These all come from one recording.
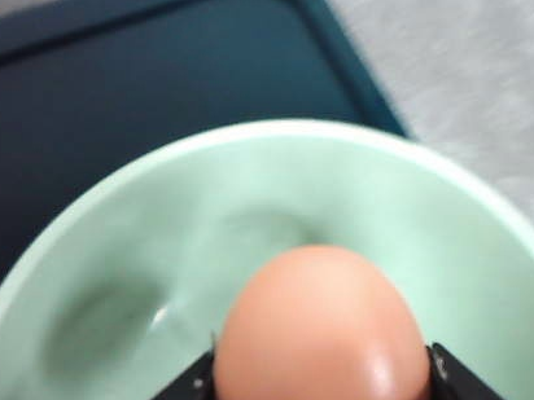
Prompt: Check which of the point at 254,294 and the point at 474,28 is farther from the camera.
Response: The point at 474,28.

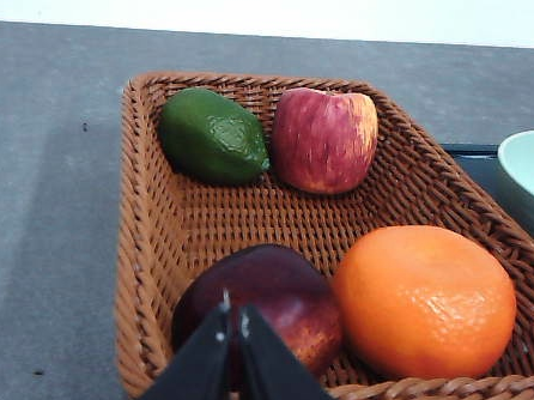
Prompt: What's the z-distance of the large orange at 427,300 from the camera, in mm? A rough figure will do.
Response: Around 220 mm.

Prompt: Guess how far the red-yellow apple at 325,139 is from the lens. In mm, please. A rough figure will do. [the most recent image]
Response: Around 340 mm.

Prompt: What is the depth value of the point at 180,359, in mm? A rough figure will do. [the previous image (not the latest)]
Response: Around 165 mm.

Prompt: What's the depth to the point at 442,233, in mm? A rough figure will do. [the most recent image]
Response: Around 255 mm.

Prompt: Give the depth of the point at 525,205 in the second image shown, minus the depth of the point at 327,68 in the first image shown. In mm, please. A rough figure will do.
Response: 118 mm.

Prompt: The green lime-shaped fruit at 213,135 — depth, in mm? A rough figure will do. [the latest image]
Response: Around 346 mm.

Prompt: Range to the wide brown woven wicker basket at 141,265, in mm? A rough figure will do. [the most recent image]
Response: Around 216 mm.

